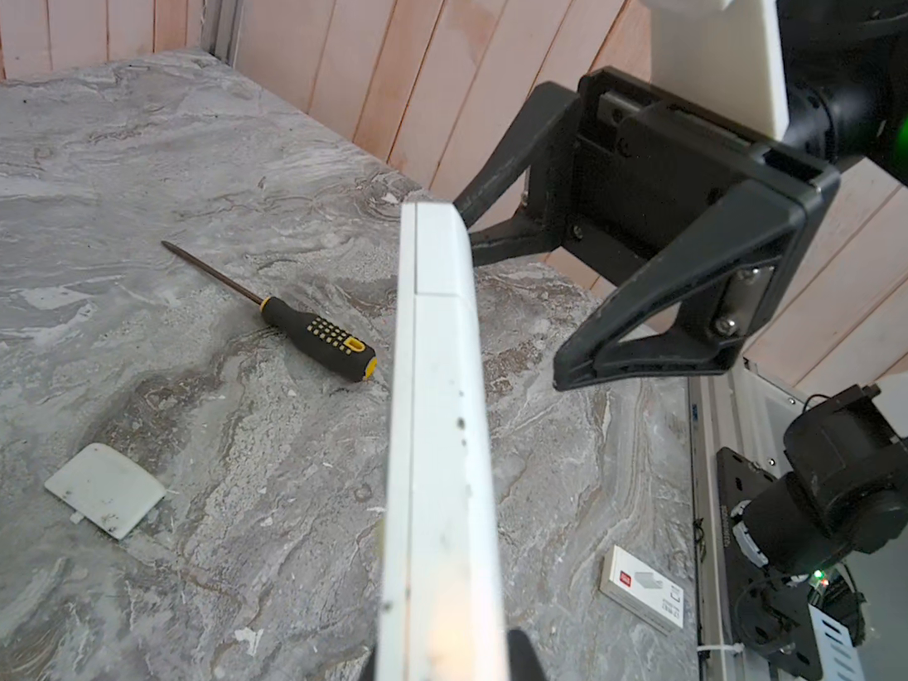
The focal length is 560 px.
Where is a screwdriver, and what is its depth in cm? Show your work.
Location: (317, 333)
Endpoints: (173, 243), (372, 372)
Apparent size = √((372 - 173)² + (372 - 243)²) = 237 px
Real size ≈ 18.8 cm
Depth = focal length × real size / apparent size = 560 × 18.8 / 237 = 44.4 cm
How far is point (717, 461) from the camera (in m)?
0.529
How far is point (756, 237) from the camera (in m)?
0.167
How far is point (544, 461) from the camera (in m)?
0.449
